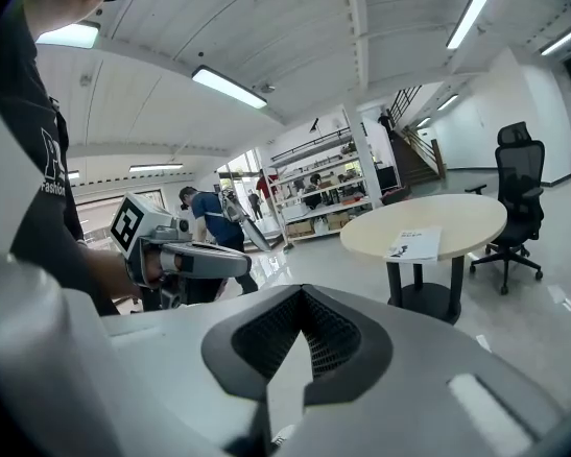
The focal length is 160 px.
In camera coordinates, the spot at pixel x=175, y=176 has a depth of 4.5m.
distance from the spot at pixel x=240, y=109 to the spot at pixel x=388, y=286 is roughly 3.4m
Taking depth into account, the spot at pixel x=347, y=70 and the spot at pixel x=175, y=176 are 5.4m apart.
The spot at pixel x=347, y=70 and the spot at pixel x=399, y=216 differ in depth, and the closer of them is the spot at pixel x=399, y=216.
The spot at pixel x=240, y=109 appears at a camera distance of 2.4m.
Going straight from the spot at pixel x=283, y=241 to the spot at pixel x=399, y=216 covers 3.3m.
